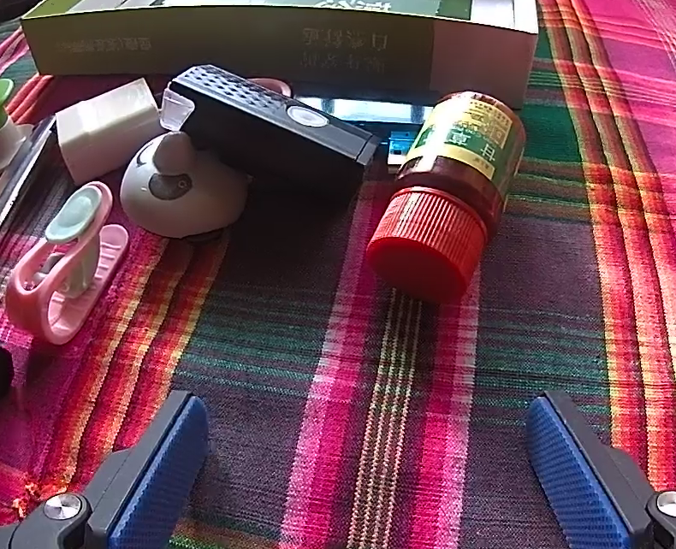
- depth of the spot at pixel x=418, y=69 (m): 0.189
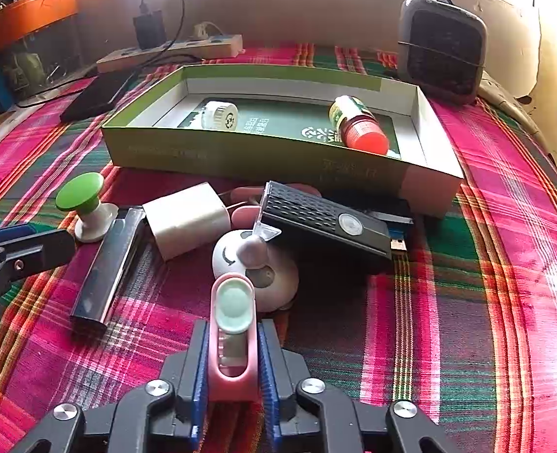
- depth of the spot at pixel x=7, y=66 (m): 0.356
